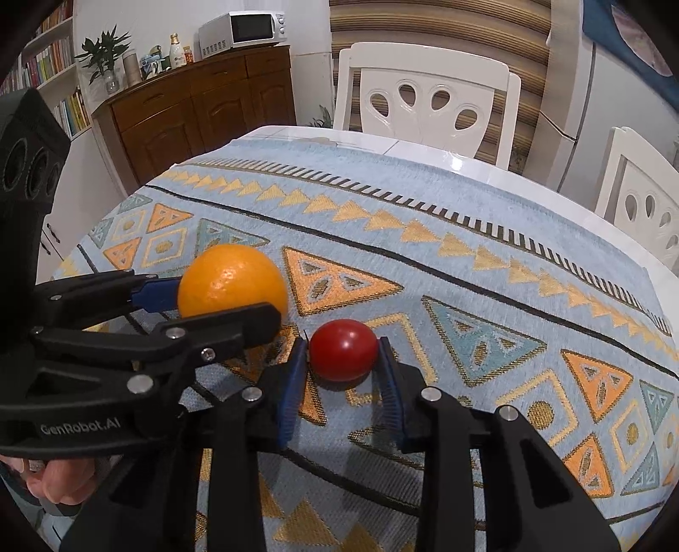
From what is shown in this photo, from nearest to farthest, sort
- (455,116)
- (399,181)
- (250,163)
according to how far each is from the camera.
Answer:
(399,181) < (250,163) < (455,116)

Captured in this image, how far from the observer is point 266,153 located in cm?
30.9

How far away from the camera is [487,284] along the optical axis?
151 mm

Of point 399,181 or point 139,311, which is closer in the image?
point 139,311

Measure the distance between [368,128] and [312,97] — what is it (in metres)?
1.421

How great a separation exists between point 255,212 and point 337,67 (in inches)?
66.60

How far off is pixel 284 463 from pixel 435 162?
0.338 metres

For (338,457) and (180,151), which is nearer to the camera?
(338,457)

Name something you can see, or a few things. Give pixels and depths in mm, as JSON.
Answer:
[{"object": "small red tomato", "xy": [343, 349], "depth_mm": 106}]

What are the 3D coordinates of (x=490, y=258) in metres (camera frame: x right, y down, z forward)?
(0.107, -0.016, 0.165)

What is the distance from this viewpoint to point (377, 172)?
26.3cm

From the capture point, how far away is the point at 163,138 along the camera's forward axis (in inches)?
32.32

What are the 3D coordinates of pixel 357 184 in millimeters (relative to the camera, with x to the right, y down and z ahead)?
(16, -91, 234)

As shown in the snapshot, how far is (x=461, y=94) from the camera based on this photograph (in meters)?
0.361

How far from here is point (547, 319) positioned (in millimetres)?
130

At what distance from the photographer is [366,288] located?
0.155 meters

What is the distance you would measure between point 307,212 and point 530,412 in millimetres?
207

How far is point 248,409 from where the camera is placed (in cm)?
6.9
